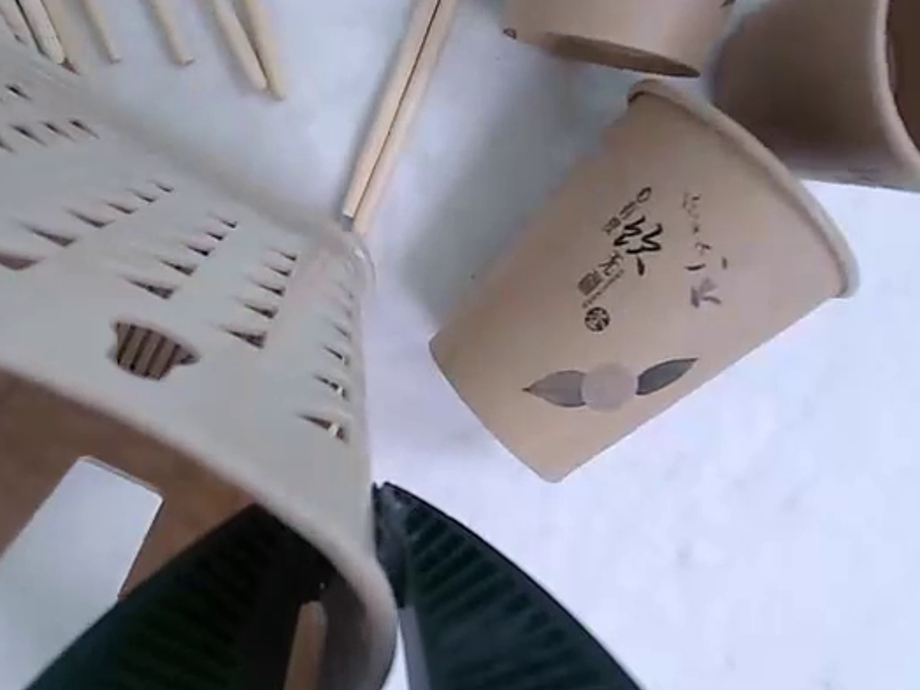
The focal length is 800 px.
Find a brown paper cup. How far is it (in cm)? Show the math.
Location: (680, 248)
Edge pixels: (497, 435), (774, 159)
Apparent size = √((774 - 497)² + (435 - 159)²) = 391 px
Actual size ≈ 8.7 cm
Distance = focal length · actual size / apparent size = 800 · 8.7 / 391 = 17.8 cm
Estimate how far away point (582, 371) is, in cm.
19.0
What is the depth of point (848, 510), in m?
0.272
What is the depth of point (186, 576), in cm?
10.4
